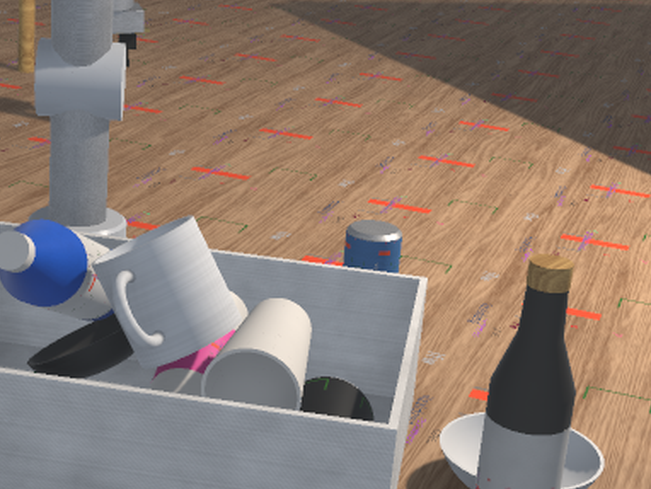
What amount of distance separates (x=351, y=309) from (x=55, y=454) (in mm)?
341

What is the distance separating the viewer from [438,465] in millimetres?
1092

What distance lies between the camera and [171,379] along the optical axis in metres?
1.04

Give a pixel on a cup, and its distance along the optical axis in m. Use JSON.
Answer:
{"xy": [259, 373], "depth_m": 1.052}

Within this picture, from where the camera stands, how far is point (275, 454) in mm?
903

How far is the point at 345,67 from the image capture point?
2.59 meters

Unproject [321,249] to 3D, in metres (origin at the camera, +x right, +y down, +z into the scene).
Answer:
(-0.005, 0.006, 1.570)

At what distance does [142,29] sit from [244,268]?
863 mm

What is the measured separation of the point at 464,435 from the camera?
1.09 m

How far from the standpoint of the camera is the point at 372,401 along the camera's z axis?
1.19 metres

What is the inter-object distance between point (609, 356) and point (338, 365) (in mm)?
310

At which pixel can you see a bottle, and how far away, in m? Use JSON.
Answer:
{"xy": [525, 433], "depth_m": 0.906}

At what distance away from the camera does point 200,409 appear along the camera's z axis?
2.953 ft

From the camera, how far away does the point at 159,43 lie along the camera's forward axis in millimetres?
2659

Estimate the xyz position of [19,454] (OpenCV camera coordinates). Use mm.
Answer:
(-217, 148, 932)
